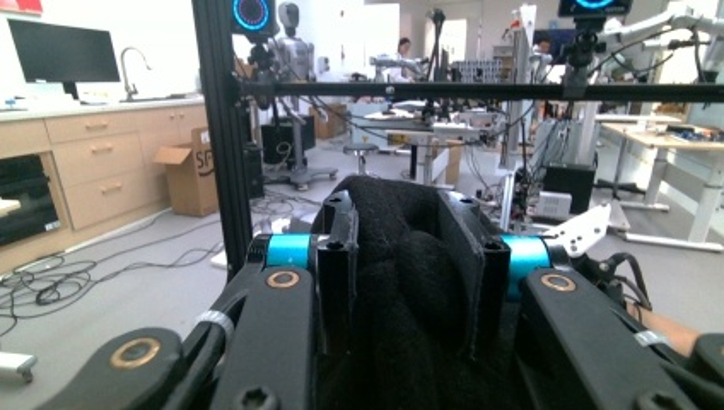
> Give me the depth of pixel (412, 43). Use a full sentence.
The camera sees pixel (412, 43) at a depth of 15.6 feet.
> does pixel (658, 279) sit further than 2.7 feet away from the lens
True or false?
True
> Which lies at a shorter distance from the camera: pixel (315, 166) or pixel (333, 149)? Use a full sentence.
Between pixel (315, 166) and pixel (333, 149), the lens is nearest to pixel (315, 166).
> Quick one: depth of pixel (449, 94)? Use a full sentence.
The depth of pixel (449, 94) is 3.2 feet.
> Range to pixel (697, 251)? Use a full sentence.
From the lens, pixel (697, 251) is about 7.6 feet away.
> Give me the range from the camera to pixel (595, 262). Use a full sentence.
In this image, the depth of pixel (595, 262) is roughly 1.1 feet.
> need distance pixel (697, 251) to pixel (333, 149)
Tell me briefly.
Straight-line distance, pixel (697, 251) to pixel (333, 149): 11.8 feet.
